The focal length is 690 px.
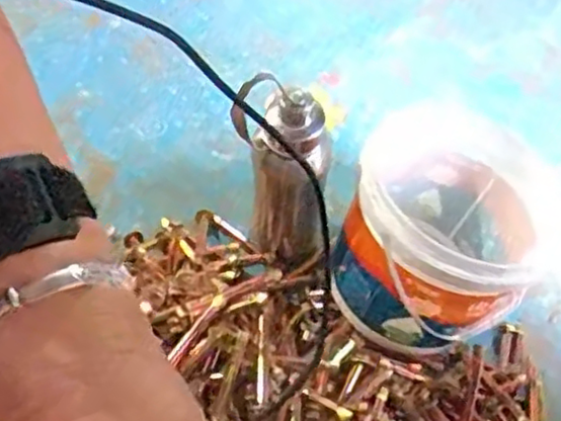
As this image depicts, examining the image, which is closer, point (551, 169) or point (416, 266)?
point (416, 266)

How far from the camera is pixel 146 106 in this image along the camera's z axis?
95.6cm

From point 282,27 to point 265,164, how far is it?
48.3 cm

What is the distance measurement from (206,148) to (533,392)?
1.635ft

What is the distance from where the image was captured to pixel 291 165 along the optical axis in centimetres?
67.5

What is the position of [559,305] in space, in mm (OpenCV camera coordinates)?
(342, 115, 859)

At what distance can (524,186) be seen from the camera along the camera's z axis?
2.500 ft

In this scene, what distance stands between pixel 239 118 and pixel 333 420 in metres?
0.295

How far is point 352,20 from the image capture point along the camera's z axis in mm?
1058

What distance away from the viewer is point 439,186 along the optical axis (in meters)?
0.831

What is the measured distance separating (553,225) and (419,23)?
1.431ft

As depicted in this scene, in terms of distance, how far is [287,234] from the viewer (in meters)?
0.830

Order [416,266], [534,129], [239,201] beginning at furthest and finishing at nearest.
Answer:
[534,129]
[239,201]
[416,266]

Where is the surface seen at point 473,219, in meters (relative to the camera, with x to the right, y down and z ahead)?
(0.234, 0.009, 0.841)

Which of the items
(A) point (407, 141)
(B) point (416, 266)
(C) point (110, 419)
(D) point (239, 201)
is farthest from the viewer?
(D) point (239, 201)

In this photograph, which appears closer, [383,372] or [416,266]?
[416,266]

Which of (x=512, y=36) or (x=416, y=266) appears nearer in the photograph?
(x=416, y=266)

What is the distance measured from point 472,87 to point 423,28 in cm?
13.1

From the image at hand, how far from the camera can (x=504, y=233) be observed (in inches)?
32.75

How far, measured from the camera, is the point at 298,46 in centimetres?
106.8

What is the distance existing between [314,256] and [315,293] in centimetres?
4.5

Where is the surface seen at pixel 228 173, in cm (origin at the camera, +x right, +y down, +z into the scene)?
(-6.9, -5.0, 91.5)

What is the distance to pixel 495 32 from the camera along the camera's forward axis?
1160 millimetres
